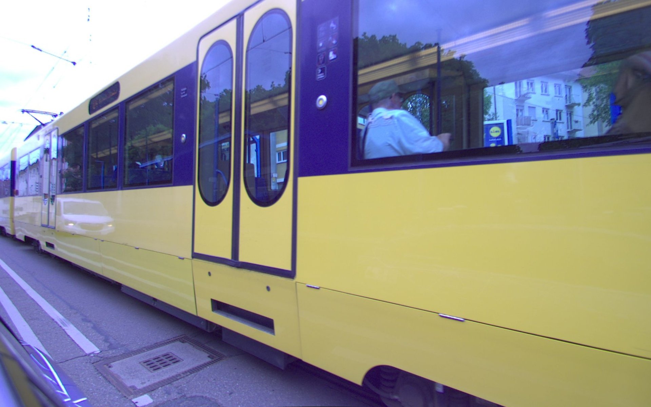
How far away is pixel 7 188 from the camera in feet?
38.6

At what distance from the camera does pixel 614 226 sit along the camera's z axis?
1250mm

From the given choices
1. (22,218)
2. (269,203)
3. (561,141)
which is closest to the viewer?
(561,141)

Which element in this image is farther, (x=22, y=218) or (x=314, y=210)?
(x=22, y=218)

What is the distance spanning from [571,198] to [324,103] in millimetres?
1306

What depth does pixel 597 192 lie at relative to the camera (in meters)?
1.29

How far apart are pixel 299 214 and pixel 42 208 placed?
8.45 meters

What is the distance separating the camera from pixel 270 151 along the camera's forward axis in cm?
216

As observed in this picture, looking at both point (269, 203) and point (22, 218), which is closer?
point (269, 203)

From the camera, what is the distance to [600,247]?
4.16 feet

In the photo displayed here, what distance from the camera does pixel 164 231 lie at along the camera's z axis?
143 inches

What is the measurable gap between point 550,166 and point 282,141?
4.95ft

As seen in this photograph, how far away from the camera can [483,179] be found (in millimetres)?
1530

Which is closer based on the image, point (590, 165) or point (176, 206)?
point (590, 165)

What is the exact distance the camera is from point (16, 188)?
11663 millimetres

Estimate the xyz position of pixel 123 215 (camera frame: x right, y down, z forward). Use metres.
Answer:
(-2.59, 0.17, 4.44)

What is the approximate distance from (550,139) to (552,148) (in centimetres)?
4

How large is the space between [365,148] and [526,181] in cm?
84

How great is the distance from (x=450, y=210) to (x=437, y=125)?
0.42m

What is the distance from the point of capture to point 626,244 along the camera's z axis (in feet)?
4.02

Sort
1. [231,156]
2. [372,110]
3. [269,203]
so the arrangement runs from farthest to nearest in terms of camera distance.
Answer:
1. [231,156]
2. [269,203]
3. [372,110]

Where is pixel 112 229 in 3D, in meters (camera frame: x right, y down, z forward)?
(-2.88, 0.36, 4.68)

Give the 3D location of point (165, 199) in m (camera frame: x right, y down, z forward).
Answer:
(-1.67, -0.03, 3.65)
